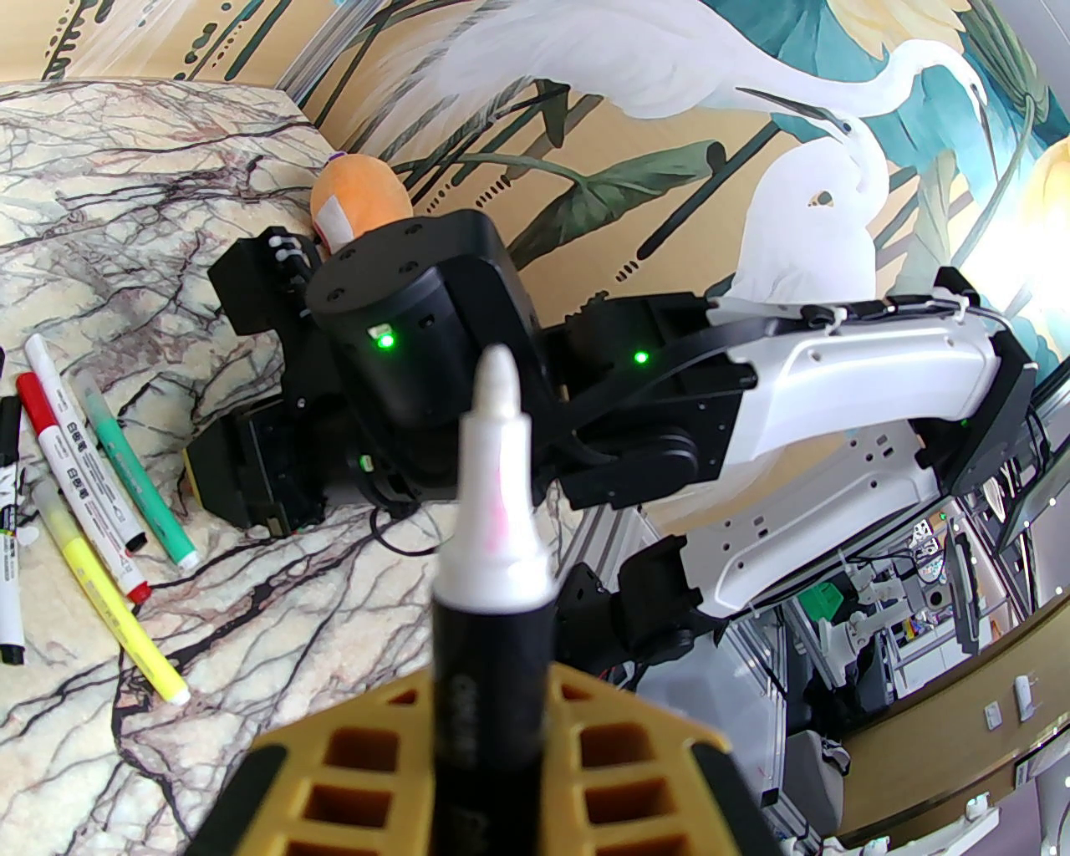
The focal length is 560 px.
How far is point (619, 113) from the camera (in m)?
0.59
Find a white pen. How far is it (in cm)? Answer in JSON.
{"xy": [120, 515], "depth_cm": 24.1}
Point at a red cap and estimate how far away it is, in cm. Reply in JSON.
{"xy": [31, 394], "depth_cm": 22.5}
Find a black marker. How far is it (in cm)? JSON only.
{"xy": [491, 589], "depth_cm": 5.4}
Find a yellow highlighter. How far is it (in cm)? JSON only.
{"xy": [94, 581], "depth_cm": 21.1}
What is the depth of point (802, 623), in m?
0.99
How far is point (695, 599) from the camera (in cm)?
36.5
